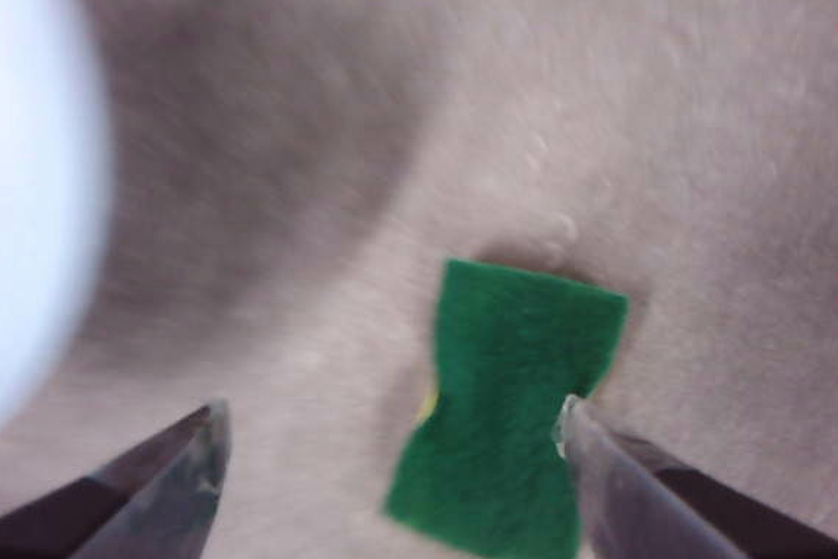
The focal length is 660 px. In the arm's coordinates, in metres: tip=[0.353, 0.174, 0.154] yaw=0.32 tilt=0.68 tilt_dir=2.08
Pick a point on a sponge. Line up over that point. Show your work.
Sponge: pixel (508, 411)
Going straight down, the gripper lands at: (440, 448)
Error right in the picture ≈ 0.023 m
Error up in the picture ≈ 0.013 m
Picture right, in the arm's axes = (cos(yaw), sin(yaw)) = (cos(0.32), sin(0.32)) = (0.949, 0.315)
Picture up, in the arm's axes = (-sin(yaw), cos(yaw)) = (-0.315, 0.949)
Move = error right × picture right + error up × picture up = 0.023 × (0.949, 0.315) + 0.013 × (-0.315, 0.949) = (0.018, 0.020) m
Goal = tip + move = (0.353, 0.174) + (0.018, 0.020) = (0.371, 0.194) m
Length of the move = √(0.018² + 0.020²) = 0.027 m
Already lined up (within 0.02 m)? 0.027 ≥ 0.02, so no
